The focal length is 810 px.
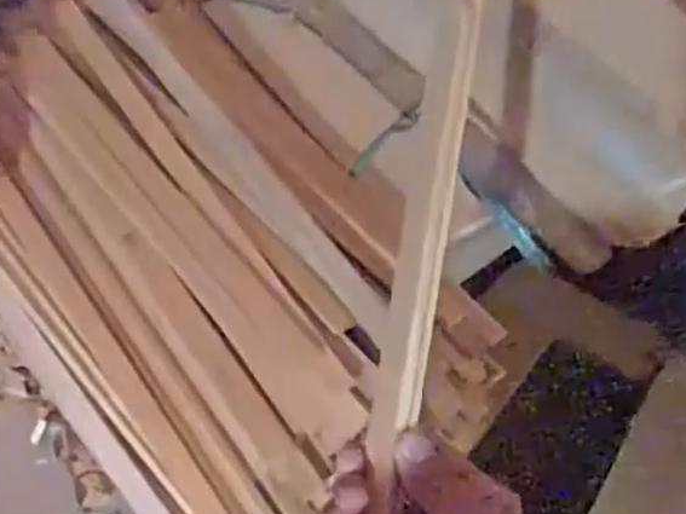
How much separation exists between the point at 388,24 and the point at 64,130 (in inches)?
17.37

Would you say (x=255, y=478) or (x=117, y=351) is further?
(x=117, y=351)

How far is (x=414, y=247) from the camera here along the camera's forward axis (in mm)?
443

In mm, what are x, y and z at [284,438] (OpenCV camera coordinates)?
(-46, 142, 619)

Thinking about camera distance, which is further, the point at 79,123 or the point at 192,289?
the point at 79,123

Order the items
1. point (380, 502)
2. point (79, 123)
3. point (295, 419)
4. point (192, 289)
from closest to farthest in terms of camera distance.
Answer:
point (380, 502)
point (295, 419)
point (192, 289)
point (79, 123)

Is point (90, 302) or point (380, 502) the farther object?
point (90, 302)

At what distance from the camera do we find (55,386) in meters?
0.71

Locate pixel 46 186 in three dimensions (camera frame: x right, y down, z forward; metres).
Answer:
(-0.275, -0.064, 0.739)

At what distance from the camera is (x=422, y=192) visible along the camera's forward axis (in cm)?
44.6

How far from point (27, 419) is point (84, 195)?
213mm

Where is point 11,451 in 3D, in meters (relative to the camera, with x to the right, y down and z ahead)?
(-0.308, 0.180, 0.710)

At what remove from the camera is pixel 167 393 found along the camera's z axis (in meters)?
0.66

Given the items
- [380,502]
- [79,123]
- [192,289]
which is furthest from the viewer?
[79,123]

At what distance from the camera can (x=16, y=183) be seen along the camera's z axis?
2.462 feet

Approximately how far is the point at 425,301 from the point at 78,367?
1.260 ft

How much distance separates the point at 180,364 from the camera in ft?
2.17

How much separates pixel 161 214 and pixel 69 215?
9.6 cm

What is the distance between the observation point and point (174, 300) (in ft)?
2.21

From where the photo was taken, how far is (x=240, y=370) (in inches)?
25.20

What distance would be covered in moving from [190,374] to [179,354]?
0.02 m

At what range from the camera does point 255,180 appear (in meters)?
0.67

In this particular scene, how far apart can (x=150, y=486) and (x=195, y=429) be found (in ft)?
0.22
